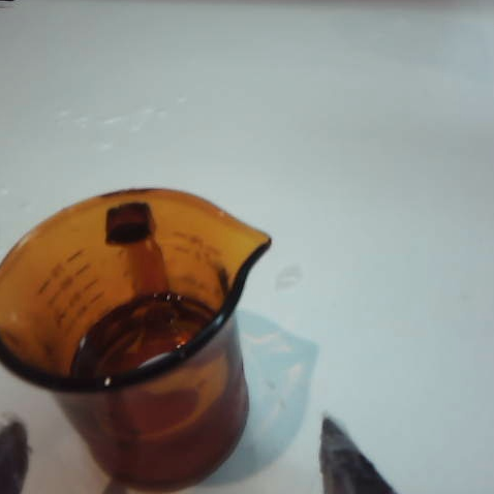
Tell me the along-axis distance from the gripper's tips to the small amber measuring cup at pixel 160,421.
0.009 m
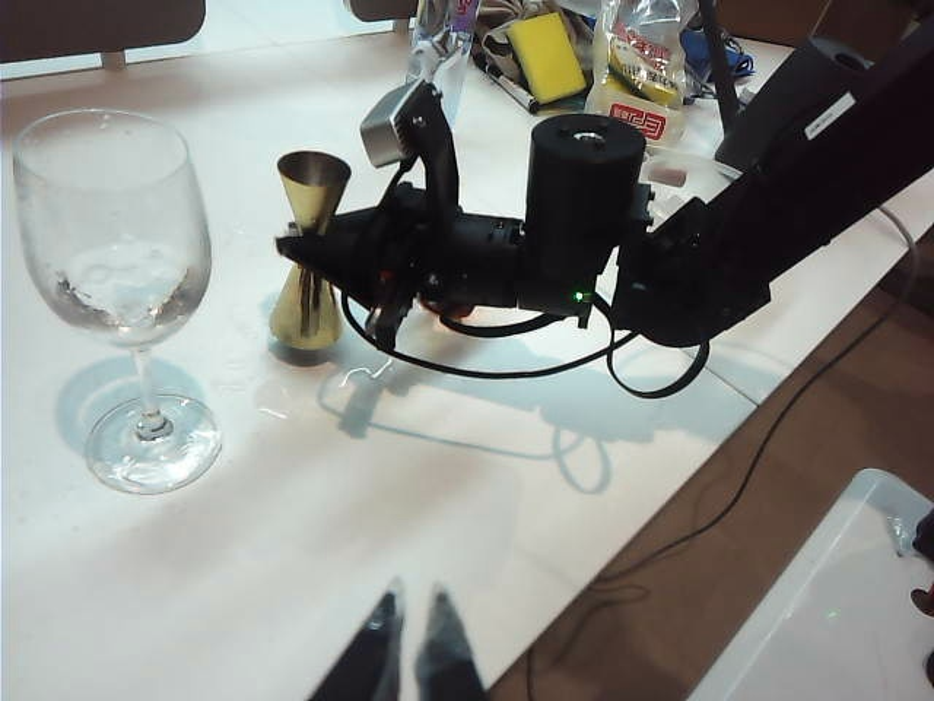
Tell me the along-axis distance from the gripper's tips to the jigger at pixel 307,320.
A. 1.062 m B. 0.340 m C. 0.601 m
B
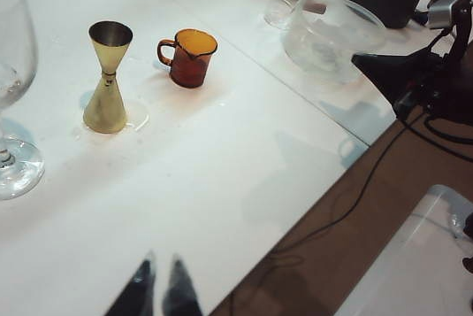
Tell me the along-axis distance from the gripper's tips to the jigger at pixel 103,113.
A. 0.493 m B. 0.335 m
B
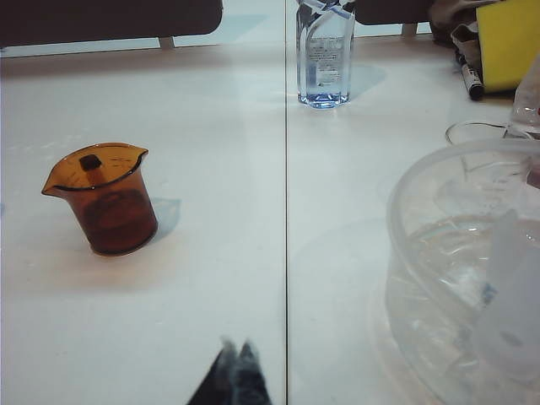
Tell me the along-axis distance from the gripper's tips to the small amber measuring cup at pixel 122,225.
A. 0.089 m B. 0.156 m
B
